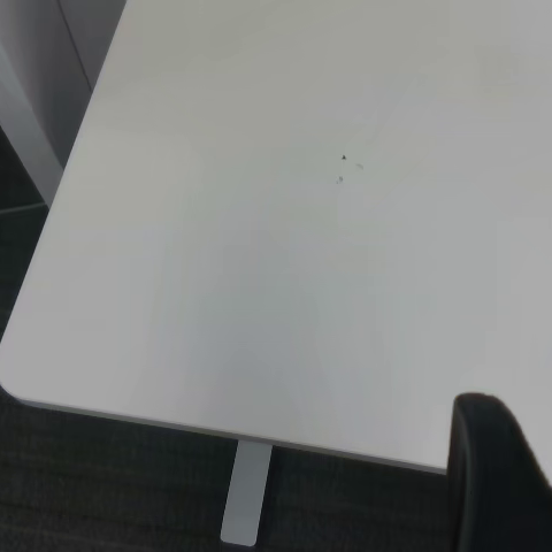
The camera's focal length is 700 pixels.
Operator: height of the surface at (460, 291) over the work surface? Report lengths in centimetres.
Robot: 0.0
